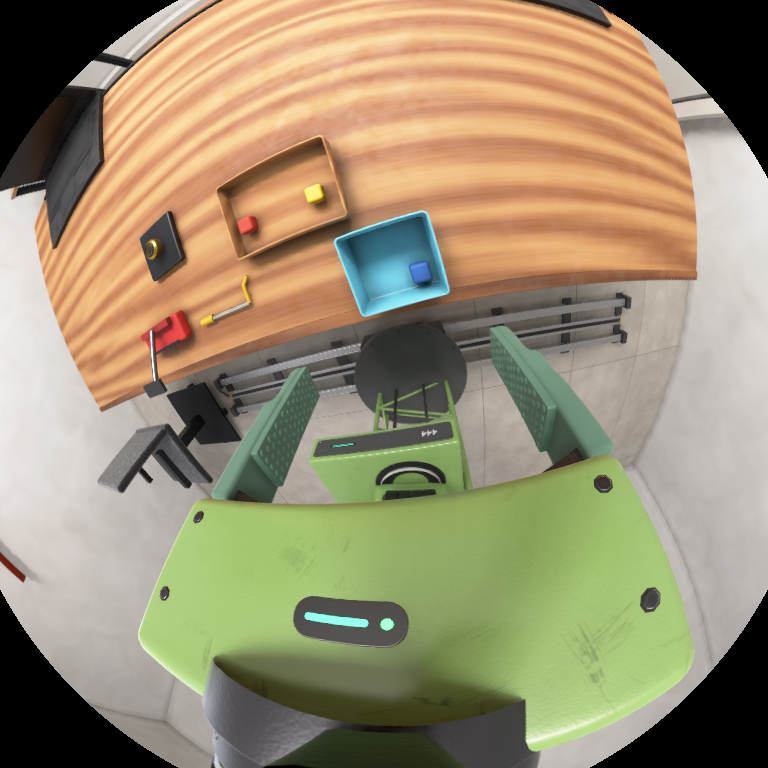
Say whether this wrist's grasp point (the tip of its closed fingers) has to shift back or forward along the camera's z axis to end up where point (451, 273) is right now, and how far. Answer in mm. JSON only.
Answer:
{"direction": "forward", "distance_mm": 285}

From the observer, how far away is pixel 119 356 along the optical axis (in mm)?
572

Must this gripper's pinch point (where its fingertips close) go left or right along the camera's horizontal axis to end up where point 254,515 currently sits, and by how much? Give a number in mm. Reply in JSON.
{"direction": "left", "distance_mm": 38}

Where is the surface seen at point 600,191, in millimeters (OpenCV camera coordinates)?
(430, -382, 291)

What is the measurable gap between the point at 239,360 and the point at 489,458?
5.883ft

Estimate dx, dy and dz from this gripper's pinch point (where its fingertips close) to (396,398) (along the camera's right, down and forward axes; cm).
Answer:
(4.4, 7.1, 94.0)

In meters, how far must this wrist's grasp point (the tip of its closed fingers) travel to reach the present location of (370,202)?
0.374

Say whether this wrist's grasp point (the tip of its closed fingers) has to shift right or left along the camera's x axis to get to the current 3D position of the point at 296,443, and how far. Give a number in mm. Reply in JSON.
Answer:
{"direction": "left", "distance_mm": 51}

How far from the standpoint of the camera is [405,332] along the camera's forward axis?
100.3 cm

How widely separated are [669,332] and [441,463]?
6.808 ft

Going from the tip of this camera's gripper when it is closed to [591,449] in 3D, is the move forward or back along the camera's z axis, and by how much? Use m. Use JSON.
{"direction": "back", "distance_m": 0.093}

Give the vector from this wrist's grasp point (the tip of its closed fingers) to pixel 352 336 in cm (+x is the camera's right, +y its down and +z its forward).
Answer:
(-16.7, -22.9, 115.8)

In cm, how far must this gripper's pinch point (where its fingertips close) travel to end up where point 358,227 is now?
36.5

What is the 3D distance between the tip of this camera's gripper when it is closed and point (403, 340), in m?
0.893

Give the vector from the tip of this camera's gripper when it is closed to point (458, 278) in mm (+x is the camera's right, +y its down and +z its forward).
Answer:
(126, -179, 289)

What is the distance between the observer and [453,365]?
106.6cm

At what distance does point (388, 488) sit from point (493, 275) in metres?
0.515

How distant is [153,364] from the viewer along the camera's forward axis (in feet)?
1.492

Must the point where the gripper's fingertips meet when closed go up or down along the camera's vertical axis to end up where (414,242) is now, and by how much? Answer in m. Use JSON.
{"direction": "up", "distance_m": 0.232}

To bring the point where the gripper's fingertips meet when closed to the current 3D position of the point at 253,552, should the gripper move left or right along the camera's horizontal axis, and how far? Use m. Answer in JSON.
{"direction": "left", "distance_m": 0.035}
